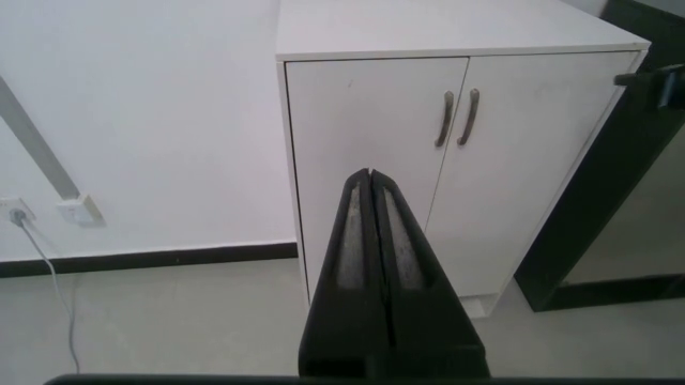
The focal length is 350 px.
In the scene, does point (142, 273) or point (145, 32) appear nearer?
point (145, 32)

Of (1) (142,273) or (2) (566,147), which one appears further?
(1) (142,273)

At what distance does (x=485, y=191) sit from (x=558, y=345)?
23.55 inches

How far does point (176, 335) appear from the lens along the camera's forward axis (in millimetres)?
899

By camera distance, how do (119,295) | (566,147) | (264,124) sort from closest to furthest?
(566,147) < (264,124) < (119,295)

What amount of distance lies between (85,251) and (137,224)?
202 mm

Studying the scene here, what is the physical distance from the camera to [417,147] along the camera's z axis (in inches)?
20.04

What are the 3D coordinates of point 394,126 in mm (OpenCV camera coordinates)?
(72, -96, 478)

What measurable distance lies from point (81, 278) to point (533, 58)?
1.212m

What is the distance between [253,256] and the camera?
1040mm

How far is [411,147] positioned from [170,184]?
60.5 cm

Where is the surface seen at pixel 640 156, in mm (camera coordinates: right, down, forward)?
(517, -70, 601)

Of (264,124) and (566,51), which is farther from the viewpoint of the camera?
(264,124)

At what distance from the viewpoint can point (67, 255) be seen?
969 millimetres

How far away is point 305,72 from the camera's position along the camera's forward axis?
405 millimetres

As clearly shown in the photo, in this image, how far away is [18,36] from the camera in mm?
587

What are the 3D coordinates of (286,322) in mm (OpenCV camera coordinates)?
(-146, 333, 928)

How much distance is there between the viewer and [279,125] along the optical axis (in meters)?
0.752

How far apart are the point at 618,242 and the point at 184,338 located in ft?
3.446

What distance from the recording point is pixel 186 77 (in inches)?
26.06

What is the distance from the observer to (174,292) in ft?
3.211

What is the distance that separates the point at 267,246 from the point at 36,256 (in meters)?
0.629

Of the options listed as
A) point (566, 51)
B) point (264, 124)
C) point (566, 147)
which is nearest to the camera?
point (566, 51)
